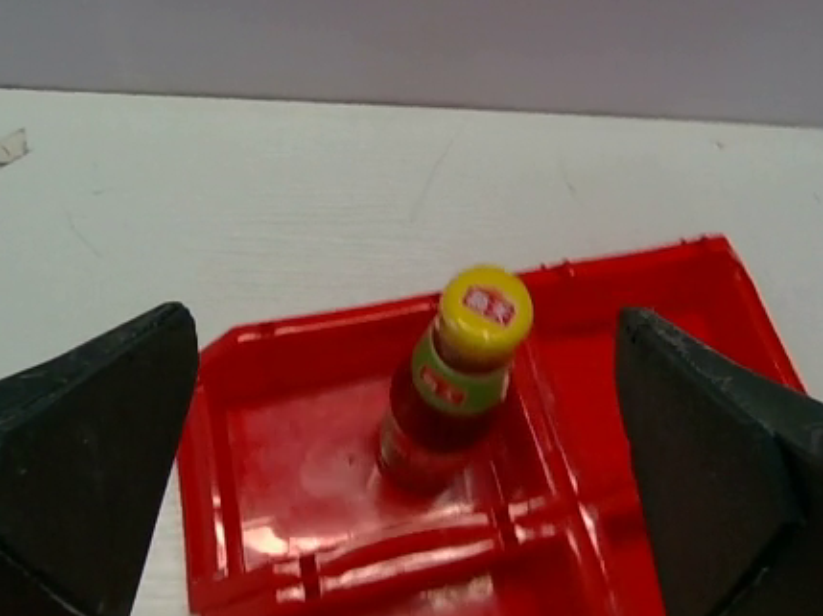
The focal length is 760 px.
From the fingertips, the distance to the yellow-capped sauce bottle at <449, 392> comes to 15 centimetres.
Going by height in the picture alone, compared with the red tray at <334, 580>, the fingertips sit higher.
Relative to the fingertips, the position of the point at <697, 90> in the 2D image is higher.
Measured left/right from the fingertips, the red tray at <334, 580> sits 3 centimetres to the left.
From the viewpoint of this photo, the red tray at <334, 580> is 32 centimetres away.
